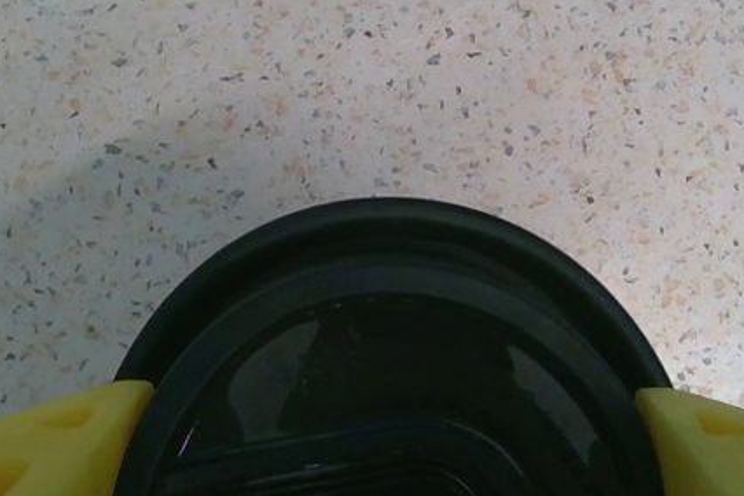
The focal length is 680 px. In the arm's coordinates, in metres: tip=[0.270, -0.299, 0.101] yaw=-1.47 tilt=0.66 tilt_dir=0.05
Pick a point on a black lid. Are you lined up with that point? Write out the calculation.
Black lid: at (397, 385)
Going straight down, the gripper lands at: (393, 425)
Error right in the image ≈ 0.001 m
Error up in the image ≈ 0.006 m
Image right, in the arm's axes = (cos(yaw), sin(yaw)) = (cos(-1.47), sin(-1.47)) = (0.101, -0.995)
Image up, in the arm's axes = (-sin(yaw), cos(yaw)) = (0.995, 0.101)
Move = error right × image right + error up × image up = 0.001 × (0.101, -0.995) + 0.006 × (0.995, 0.101) = (0.006, 0.000) m
Target = tip + move = (0.270, -0.299) + (0.006, 0.000) = (0.276, -0.299) m
Length of the move = √(0.006² + 0.000²) = 0.006 m
Lined up (within 0.02 m)? 0.006 < 0.02, so yes
